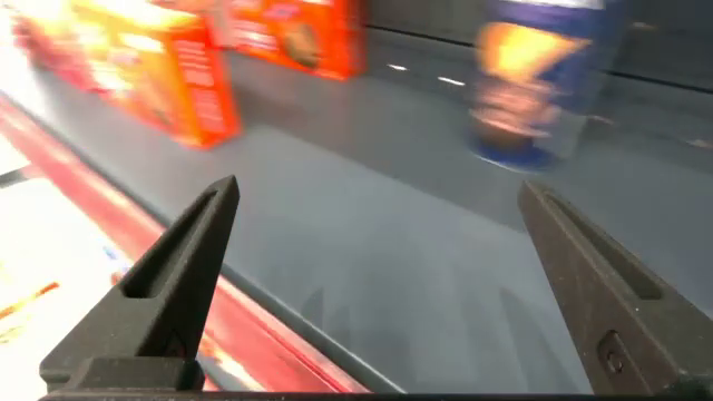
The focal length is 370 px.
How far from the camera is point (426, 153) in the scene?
0.337m

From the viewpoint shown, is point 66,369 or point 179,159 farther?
point 179,159

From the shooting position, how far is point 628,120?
35.5 cm

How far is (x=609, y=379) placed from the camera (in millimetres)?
81

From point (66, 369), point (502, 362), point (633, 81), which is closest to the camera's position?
point (66, 369)

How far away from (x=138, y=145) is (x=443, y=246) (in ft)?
0.945

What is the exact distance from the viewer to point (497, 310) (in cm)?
22.1

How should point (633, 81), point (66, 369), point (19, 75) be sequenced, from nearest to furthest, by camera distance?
point (66, 369)
point (633, 81)
point (19, 75)

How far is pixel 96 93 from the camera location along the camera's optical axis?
0.417 metres

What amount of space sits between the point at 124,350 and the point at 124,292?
16 mm

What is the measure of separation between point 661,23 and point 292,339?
0.377m

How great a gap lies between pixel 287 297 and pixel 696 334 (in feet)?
0.621

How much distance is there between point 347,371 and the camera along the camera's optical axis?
0.630 ft

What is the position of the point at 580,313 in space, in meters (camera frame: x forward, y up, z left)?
(0.092, -0.029, -0.057)

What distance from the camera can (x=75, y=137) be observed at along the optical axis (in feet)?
1.148

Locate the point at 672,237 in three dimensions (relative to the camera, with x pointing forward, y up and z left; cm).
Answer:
(26.9, -2.7, -23.4)

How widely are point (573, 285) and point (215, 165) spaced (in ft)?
0.952

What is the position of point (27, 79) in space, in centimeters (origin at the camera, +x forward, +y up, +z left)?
(44.2, 14.7, 39.5)

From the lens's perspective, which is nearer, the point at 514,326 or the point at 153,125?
the point at 514,326

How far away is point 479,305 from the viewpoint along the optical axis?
22.3 centimetres

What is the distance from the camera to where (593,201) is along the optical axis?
0.966 ft

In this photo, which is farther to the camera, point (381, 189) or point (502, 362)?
point (381, 189)

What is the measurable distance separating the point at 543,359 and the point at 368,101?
0.989ft
